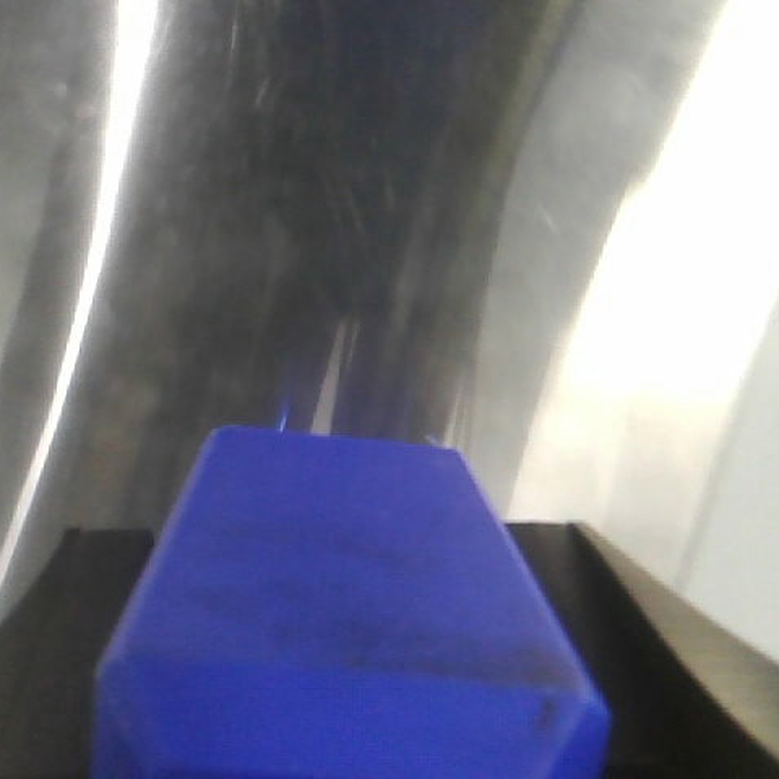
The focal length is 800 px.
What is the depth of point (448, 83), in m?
0.20
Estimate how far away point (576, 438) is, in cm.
20.0
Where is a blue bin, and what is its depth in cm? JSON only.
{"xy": [335, 617], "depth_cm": 7.0}
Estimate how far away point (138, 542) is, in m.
0.10
